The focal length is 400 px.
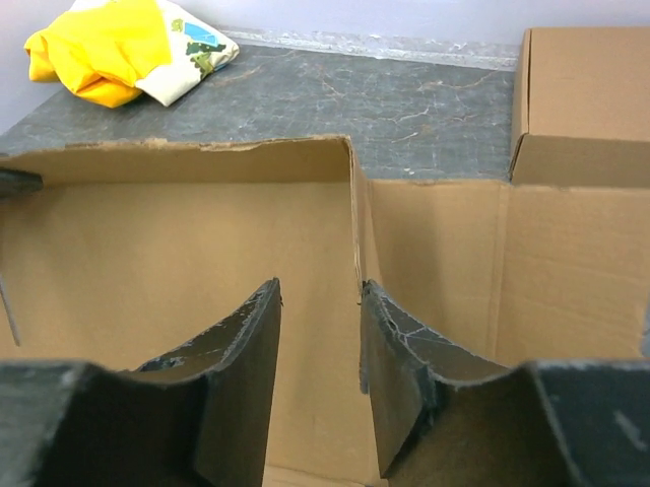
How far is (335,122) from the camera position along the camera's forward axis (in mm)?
498

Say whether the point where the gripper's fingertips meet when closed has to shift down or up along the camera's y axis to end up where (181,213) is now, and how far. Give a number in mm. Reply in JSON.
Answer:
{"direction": "up", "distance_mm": 35}

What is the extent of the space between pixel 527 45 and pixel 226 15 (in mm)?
469

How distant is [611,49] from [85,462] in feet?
1.715

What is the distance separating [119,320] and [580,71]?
45.8 centimetres

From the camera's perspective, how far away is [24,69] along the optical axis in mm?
673

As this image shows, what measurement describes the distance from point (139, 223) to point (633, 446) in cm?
24.7

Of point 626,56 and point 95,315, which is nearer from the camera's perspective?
point 95,315

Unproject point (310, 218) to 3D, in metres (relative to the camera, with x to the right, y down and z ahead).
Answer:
(-0.008, -0.014, 0.208)

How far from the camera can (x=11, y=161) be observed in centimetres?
19.6

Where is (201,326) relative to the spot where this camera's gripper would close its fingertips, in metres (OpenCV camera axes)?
(-0.072, 0.032, 0.087)

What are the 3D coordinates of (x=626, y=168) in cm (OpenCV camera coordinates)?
(26.4, -6.7, 34.4)

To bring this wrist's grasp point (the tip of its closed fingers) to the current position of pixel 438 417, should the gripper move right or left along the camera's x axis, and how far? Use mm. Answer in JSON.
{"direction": "right", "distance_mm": 18}

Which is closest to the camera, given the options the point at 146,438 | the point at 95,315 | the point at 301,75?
the point at 146,438

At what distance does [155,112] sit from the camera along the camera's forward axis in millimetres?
582

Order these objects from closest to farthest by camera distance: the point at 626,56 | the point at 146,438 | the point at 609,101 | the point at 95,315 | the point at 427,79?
the point at 146,438
the point at 95,315
the point at 609,101
the point at 626,56
the point at 427,79

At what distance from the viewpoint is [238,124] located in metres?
0.530

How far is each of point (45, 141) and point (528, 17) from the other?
2.226 ft

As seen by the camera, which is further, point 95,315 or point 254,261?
point 95,315

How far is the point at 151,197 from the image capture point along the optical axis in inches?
8.98

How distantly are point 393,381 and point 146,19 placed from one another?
689 mm

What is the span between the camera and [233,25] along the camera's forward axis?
656mm

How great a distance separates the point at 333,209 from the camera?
0.668 ft

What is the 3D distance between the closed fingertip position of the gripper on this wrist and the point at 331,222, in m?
0.062

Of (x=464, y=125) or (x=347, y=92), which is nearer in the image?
(x=464, y=125)

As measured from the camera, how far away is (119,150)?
0.611ft

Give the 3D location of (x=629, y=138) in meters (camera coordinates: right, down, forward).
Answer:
(0.253, -0.088, 0.326)
